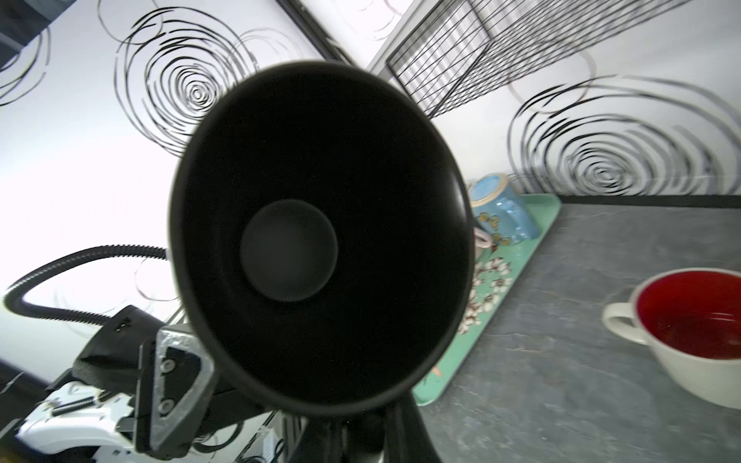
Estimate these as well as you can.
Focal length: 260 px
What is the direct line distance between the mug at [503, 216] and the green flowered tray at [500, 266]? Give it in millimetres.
Straight line: 91 millimetres.
